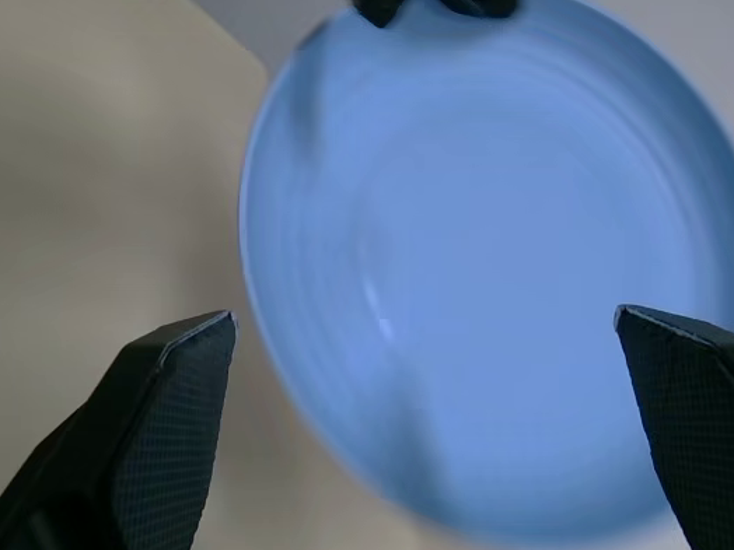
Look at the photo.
Q1. Identify the one closer to the camera: the spot at (733,490) or the spot at (250,154). Reply in plain English.
A1. From the camera's viewpoint, the closer of the spot at (733,490) and the spot at (250,154) is the spot at (733,490).

Q2. Give me the depth of the spot at (521,414). (in cm) Reply in plain English.
A2. Looking through the camera, the spot at (521,414) is about 17.7 cm away.

Q3. How far would I have to move to get from the spot at (415,371) to the spot at (733,490) in a straight line? (in cm) Reply in plain English.
A3. In the real scene, the spot at (415,371) and the spot at (733,490) are separated by 11.4 cm, point to point.

Q4. I'd like the distance from the camera to the spot at (415,371). (in cm) Reply in plain English.
A4. The spot at (415,371) has a depth from the camera of 17.9 cm.

Q5. Find the distance between the spot at (395,42) and the camera. (in cm) Reply in plain English.
A5. Looking through the camera, the spot at (395,42) is about 19.3 cm away.

Q6. Please report the distance between the lens and the spot at (724,276). (in cm) Reply in plain English.
A6. The distance from the camera to the spot at (724,276) is 19.8 cm.

Q7. the camera and the spot at (696,170) less than 9 cm apart? Write 1 for yes and 0 for no.
A7. 0

